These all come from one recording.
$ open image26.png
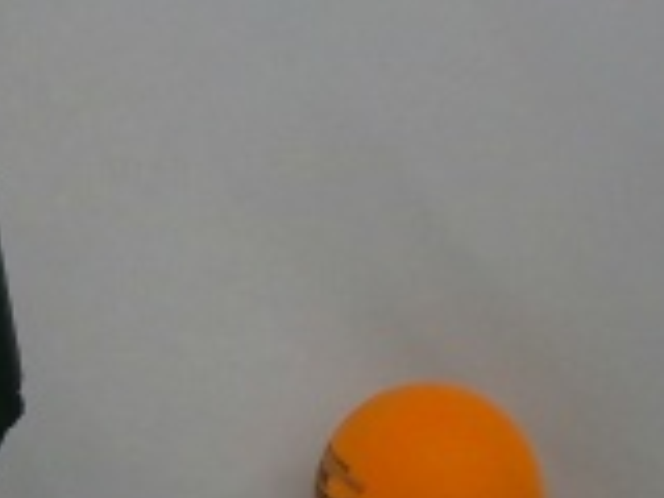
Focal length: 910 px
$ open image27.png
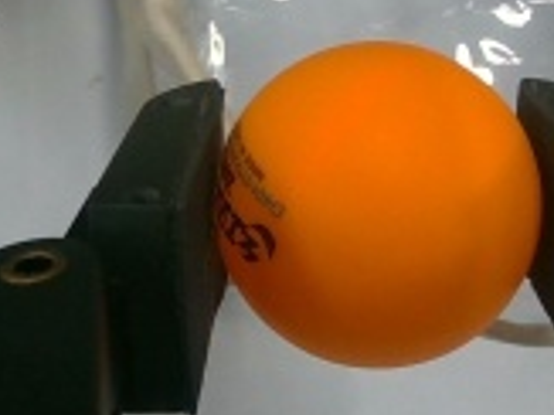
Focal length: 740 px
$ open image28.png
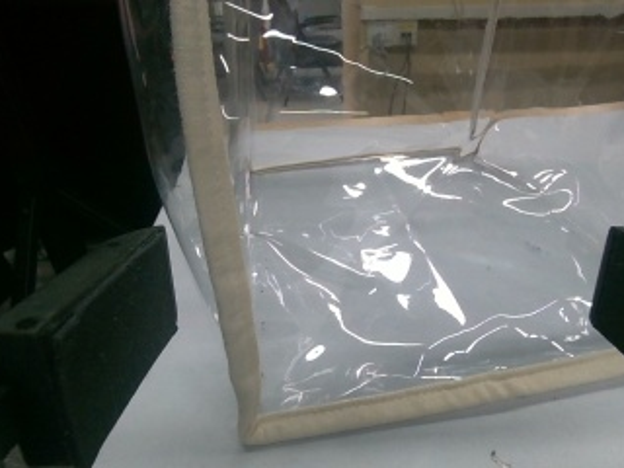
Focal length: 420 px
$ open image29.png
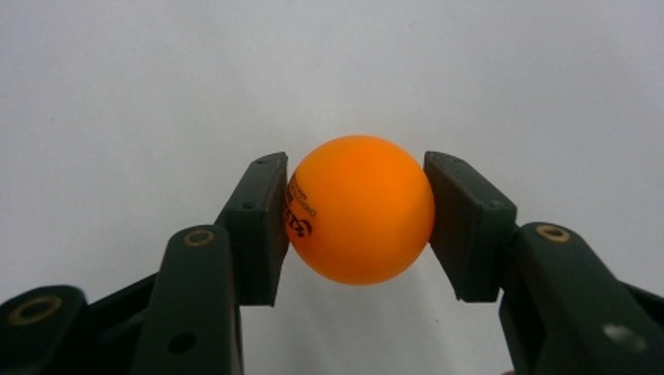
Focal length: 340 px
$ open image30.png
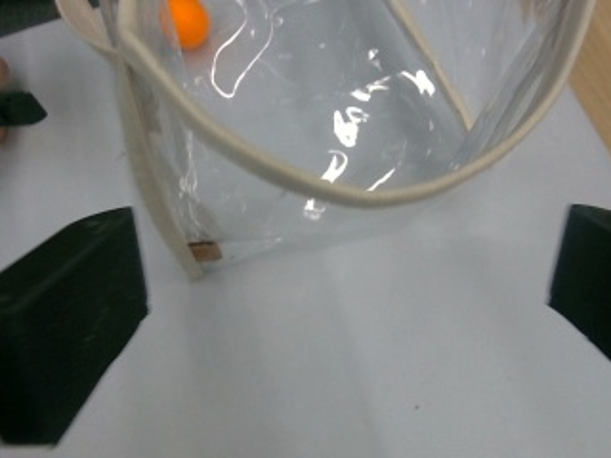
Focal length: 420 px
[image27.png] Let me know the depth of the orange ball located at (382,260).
About 8.6 centimetres.
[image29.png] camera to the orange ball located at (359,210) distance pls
About 8.6 centimetres.
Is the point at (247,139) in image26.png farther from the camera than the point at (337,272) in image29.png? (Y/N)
Y.
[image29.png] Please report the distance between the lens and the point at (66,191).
About 16.6 centimetres.
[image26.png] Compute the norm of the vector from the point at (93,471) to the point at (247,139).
About 8.1 centimetres.
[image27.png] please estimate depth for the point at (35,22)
About 37.8 centimetres.
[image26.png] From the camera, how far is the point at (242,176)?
About 21.1 centimetres.
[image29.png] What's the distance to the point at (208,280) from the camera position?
About 6.1 centimetres.
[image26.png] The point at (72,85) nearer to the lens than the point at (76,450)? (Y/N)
N.
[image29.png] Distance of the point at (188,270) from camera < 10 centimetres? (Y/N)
Y.
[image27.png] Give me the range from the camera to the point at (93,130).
About 35.9 centimetres.
